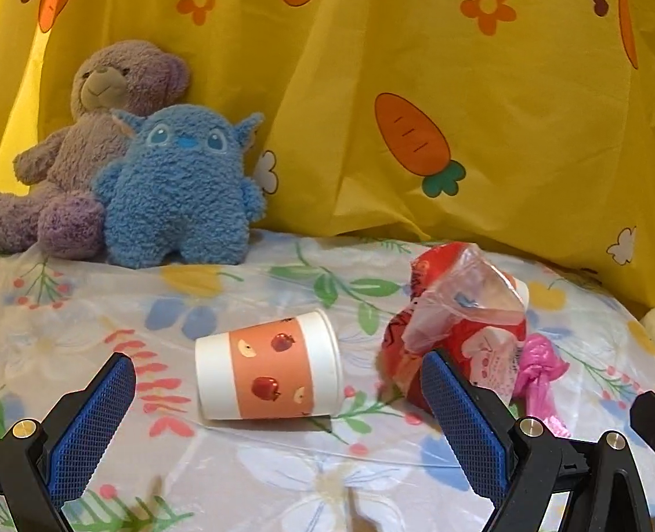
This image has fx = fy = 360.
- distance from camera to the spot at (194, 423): 19.8 centimeters
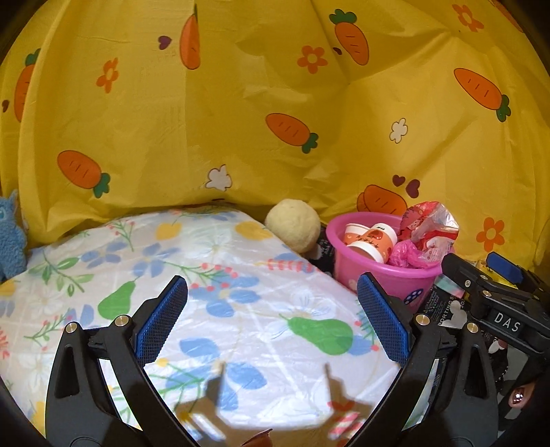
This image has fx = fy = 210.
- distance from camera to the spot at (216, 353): 19.1 centimeters
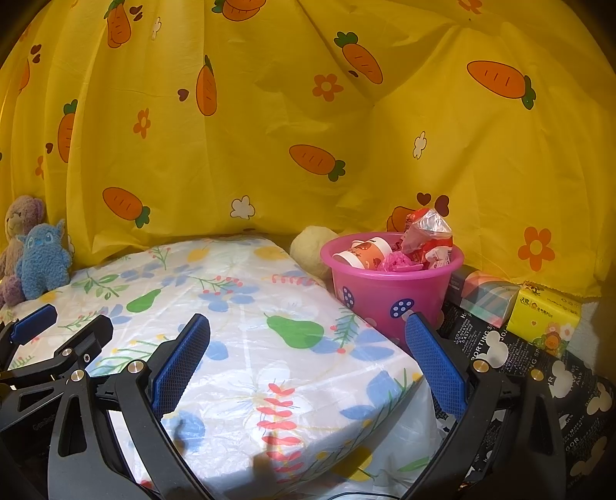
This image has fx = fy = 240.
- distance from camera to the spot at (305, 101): 56.5 centimeters
